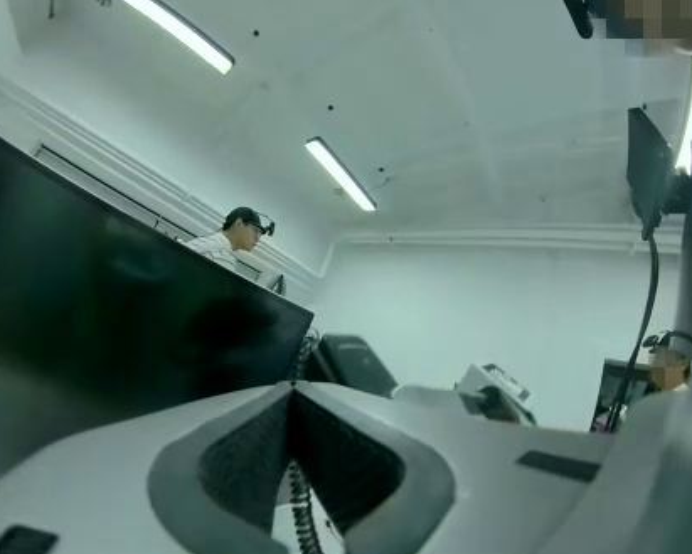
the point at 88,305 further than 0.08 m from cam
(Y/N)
Y
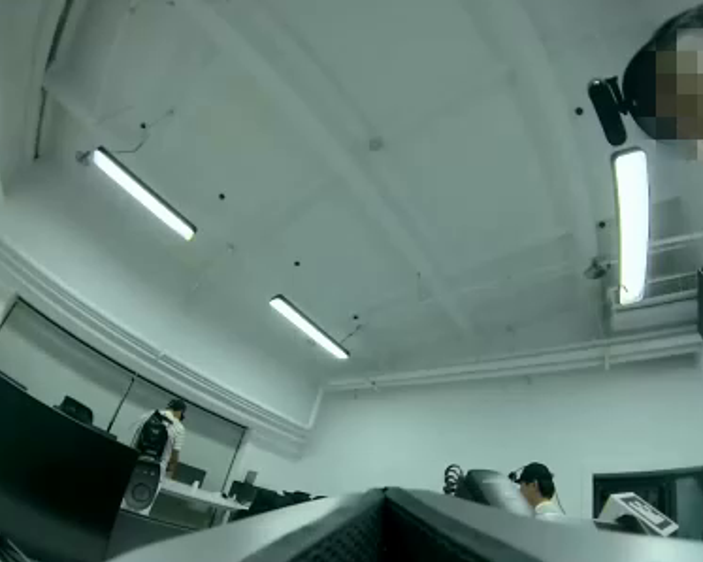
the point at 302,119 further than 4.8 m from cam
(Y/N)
N
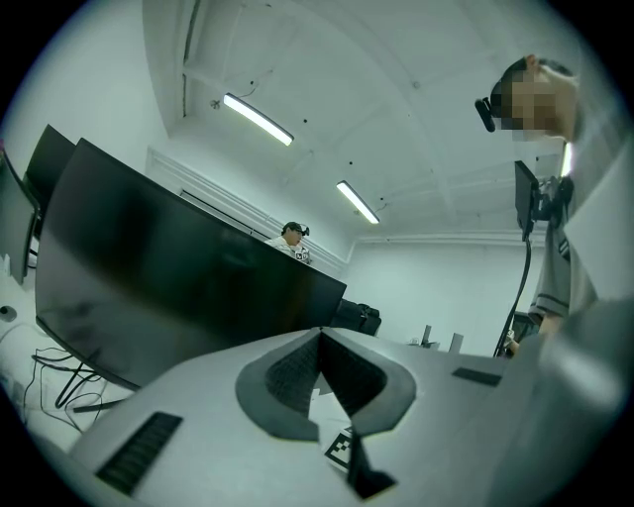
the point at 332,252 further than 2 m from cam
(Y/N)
Y
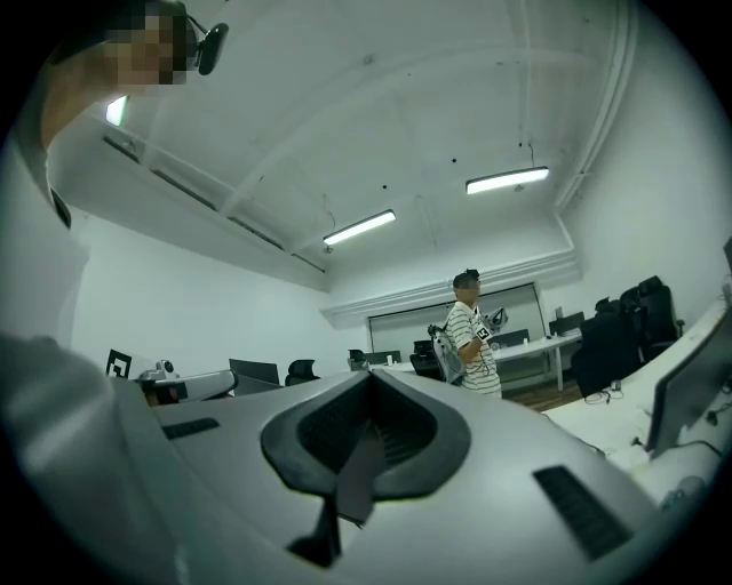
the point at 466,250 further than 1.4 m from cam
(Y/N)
Y
